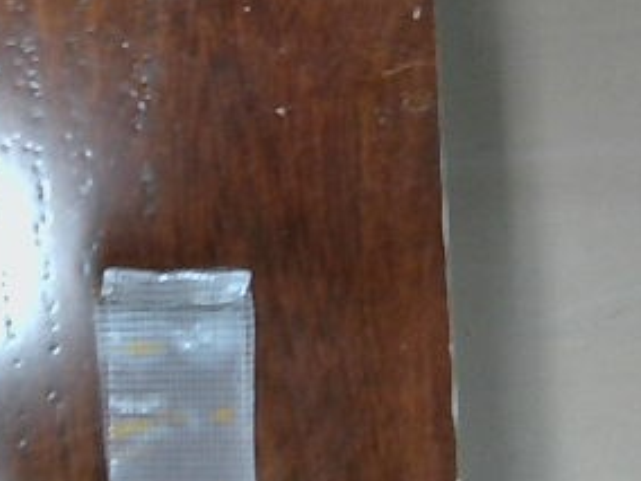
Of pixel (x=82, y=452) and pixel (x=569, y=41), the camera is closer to pixel (x=82, y=452).
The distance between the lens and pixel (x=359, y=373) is 0.22 m.
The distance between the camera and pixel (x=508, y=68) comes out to 0.40 m.
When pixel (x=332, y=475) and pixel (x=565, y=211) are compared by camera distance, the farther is pixel (x=565, y=211).
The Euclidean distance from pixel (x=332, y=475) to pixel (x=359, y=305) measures 0.04 m.
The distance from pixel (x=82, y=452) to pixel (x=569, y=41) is 0.26 m.
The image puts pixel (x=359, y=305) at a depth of 0.21 m.
